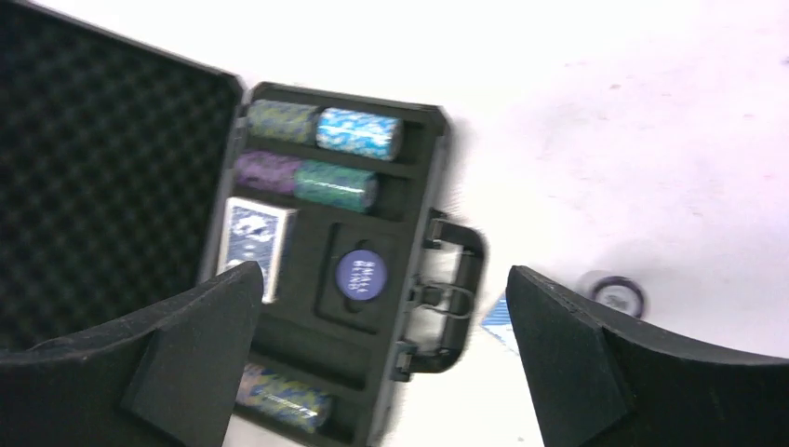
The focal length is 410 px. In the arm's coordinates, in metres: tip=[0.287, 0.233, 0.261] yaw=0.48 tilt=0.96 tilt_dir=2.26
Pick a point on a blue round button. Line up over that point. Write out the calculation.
Blue round button: at (360, 274)
Where the gripper would land: (460, 257)
Gap right in the image ≈ -0.093 m
Gap up in the image ≈ -0.016 m
Image right, in the arm's axes = (cos(yaw), sin(yaw)) = (cos(0.48), sin(0.48)) = (0.887, 0.462)
Image up, in the arm's axes = (-sin(yaw), cos(yaw)) = (-0.462, 0.887)
Move = gap right × image right + gap up × image up = -0.093 × (0.887, 0.462) + (-0.016) × (-0.462, 0.887) = (-0.075, -0.057) m
Target = tip + move = (0.287, 0.233) + (-0.075, -0.057) = (0.212, 0.176) m
Length of the move = √((-0.075)² + (-0.057)²) = 0.094 m
Lined up to begin with (within 0.02 m)? 0.094 ≥ 0.02, so no
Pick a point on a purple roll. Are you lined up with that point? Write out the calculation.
Purple roll: at (264, 168)
Where the gripper would land: (460, 257)
Gap right in the image ≈ -0.178 m
Gap up in the image ≈ 0.085 m
Image right, in the arm's axes = (cos(yaw), sin(yaw)) = (cos(0.48), sin(0.48)) = (0.887, 0.462)
Image up, in the arm's axes = (-sin(yaw), cos(yaw)) = (-0.462, 0.887)
Move = gap right × image right + gap up × image up = -0.178 × (0.887, 0.462) + 0.085 × (-0.462, 0.887) = (-0.197, -0.007) m
Target = tip + move = (0.287, 0.233) + (-0.197, -0.007) = (0.090, 0.226) m
Length of the move = √((-0.197)² + (-0.007)²) = 0.197 m
Lined up (within 0.02 m)? 0.197 ≥ 0.02, so no
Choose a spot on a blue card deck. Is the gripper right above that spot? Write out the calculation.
Blue card deck: at (259, 223)
Where the gripper would land: (460, 257)
Gap right in the image ≈ -0.187 m
Gap up in the image ≈ 0.032 m
Image right, in the arm's axes = (cos(yaw), sin(yaw)) = (cos(0.48), sin(0.48)) = (0.887, 0.462)
Image up, in the arm's axes = (-sin(yaw), cos(yaw)) = (-0.462, 0.887)
Move = gap right × image right + gap up × image up = -0.187 × (0.887, 0.462) + 0.032 × (-0.462, 0.887) = (-0.181, -0.058) m
Target = tip + move = (0.287, 0.233) + (-0.181, -0.058) = (0.106, 0.175) m
Length of the move = √((-0.181)² + (-0.058)²) = 0.190 m
Lined up (within 0.02 m)? 0.190 ≥ 0.02, so no
